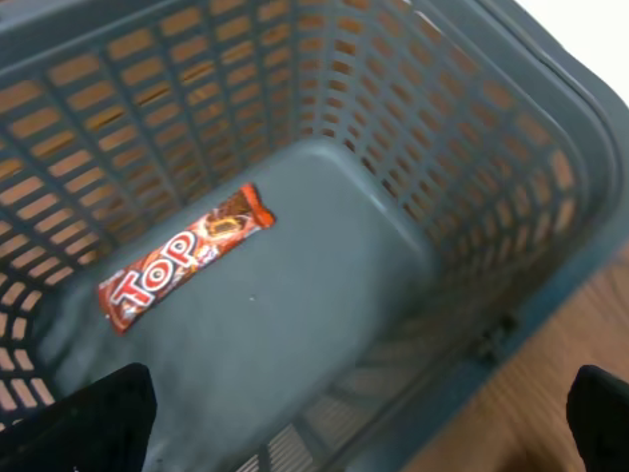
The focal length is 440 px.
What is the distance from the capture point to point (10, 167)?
0.30 meters

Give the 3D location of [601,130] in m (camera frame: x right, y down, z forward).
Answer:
(0.169, -0.062, 0.238)

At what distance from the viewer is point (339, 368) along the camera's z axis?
41.2cm

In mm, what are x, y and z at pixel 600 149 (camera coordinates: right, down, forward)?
(168, -51, 238)

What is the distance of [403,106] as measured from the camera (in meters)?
0.37

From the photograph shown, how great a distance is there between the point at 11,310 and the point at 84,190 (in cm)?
12.6

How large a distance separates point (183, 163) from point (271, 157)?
0.356 ft

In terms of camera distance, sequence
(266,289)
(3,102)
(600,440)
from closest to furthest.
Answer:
(600,440) < (3,102) < (266,289)

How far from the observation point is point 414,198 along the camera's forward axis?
437 mm

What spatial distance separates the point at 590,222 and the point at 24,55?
32.4cm

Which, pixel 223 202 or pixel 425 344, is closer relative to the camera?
pixel 425 344

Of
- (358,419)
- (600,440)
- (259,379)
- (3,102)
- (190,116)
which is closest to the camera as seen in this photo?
(600,440)

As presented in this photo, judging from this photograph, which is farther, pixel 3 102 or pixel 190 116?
pixel 190 116

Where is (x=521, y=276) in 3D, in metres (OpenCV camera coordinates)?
(0.119, 0.023, 0.237)

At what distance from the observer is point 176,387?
1.329 ft

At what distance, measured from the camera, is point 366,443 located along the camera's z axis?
0.18m

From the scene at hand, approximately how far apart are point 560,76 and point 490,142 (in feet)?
0.24

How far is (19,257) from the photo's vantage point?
364mm

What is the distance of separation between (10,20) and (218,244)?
23.8 centimetres

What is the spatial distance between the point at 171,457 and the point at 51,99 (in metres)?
0.29

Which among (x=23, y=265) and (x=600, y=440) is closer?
(x=600, y=440)

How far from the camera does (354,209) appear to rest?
0.47m

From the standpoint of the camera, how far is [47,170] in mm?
319
